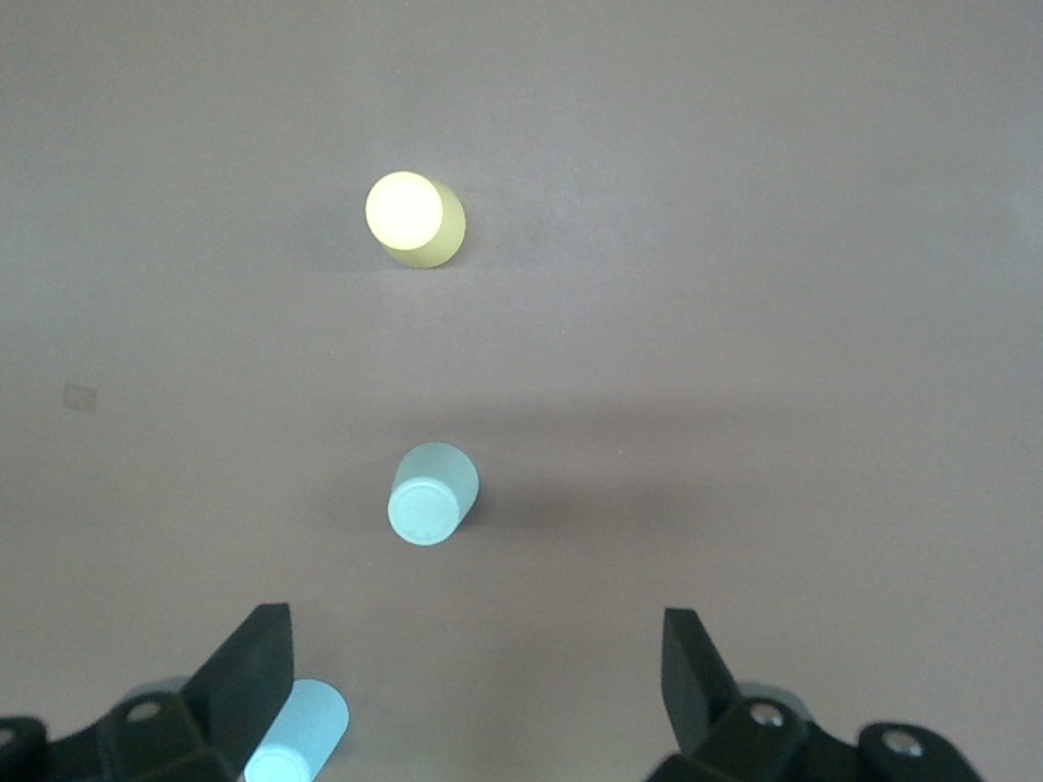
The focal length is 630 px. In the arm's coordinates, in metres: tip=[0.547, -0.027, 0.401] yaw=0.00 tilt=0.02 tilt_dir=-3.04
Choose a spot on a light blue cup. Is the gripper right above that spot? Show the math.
Light blue cup: at (435, 479)
Where the gripper would land: (518, 406)
Error right in the picture ≈ -0.063 m
Error up in the picture ≈ -0.045 m
Picture right, in the arm's axes = (cos(yaw), sin(yaw)) = (cos(0.00), sin(0.00)) = (1.000, 0.000)
Picture up, in the arm's axes = (-sin(yaw), cos(yaw)) = (0.000, 1.000)
Move = error right × picture right + error up × picture up = -0.063 × (1.000, 0.000) + (-0.045) × (0.000, 1.000) = (-0.063, -0.045) m
Goal = tip + move = (0.547, -0.027) + (-0.063, -0.045) = (0.484, -0.072) m
Distance to move = √((-0.063)² + (-0.045)²) = 0.077 m
Lined up (within 0.02 m)? 0.077 ≥ 0.02, so no
